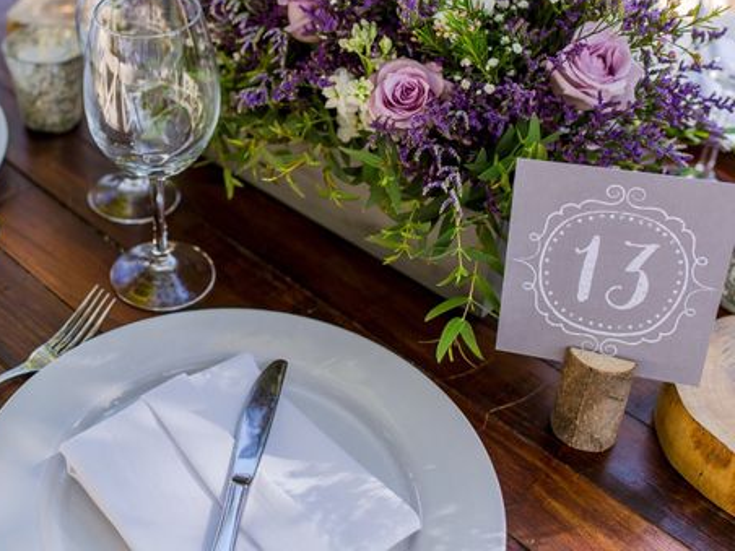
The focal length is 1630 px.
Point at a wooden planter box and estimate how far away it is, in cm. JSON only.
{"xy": [352, 223], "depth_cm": 115.4}
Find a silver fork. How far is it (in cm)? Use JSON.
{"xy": [33, 364], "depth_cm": 105.4}
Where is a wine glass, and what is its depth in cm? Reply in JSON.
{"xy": [153, 125], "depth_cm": 105.1}
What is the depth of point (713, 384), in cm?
98.8
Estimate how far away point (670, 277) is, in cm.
96.2
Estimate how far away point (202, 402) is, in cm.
98.8
